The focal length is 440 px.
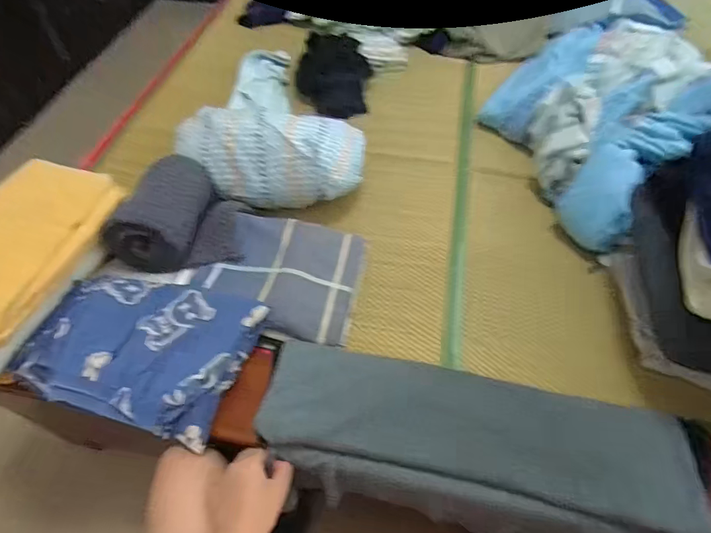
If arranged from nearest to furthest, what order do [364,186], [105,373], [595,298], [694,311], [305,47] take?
[694,311], [105,373], [595,298], [364,186], [305,47]

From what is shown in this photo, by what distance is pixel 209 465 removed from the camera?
50.8 centimetres

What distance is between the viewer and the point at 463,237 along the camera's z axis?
0.75 meters

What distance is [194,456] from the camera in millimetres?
514

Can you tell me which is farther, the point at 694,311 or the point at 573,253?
the point at 573,253

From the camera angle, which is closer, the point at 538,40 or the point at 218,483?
the point at 218,483

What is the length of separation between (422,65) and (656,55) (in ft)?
1.68

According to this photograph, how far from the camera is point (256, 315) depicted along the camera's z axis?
593 mm

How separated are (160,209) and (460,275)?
48.3 cm

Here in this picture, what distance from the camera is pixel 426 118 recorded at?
0.94 m

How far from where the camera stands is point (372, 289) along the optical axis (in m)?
0.70

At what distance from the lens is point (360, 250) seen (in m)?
0.70

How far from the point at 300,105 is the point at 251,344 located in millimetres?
631

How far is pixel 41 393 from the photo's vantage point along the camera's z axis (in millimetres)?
544

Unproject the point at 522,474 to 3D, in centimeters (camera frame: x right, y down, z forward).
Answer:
(19.7, 24.6, 53.2)

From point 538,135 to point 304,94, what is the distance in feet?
1.72

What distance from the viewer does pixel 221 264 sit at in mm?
685

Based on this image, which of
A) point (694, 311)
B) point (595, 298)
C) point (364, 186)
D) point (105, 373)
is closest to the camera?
point (694, 311)

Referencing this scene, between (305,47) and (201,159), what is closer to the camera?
(201,159)

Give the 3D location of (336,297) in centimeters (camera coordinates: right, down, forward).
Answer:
(-2.9, 4.6, 64.9)

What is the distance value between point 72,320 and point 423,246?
1.789 ft

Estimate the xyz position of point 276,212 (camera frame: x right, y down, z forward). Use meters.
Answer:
(-0.144, -0.098, 0.796)

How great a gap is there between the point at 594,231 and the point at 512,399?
0.33 meters
